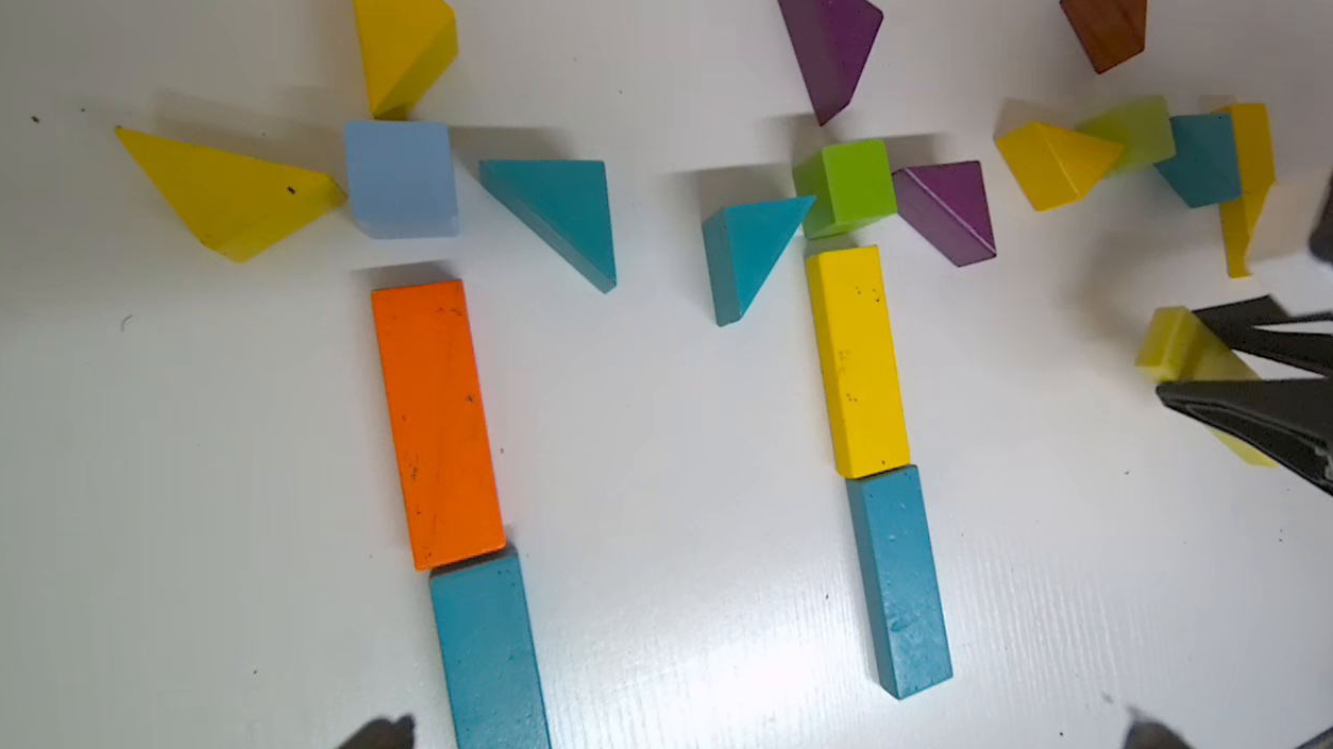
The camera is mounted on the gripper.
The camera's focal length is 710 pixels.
How broad is the green cube @ (844, 174)? -> 3.5cm
The green cube @ (844, 174) or the teal block @ (475, 594): which one is farther away from the camera? -> The green cube
